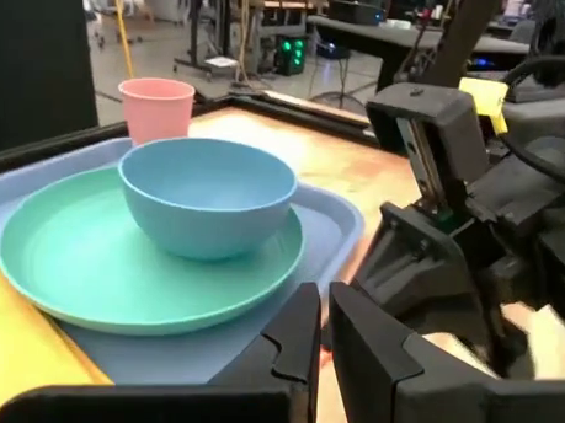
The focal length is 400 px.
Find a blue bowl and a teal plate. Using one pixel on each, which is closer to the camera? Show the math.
Blue bowl: pixel (209, 188), depth: about 40.2 cm
Teal plate: pixel (80, 260), depth: about 33.3 cm
Depths: 33.3 < 40.2
Closer to the camera: teal plate
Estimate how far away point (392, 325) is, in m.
0.08
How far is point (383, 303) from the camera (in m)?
0.19
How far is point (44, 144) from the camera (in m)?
0.51
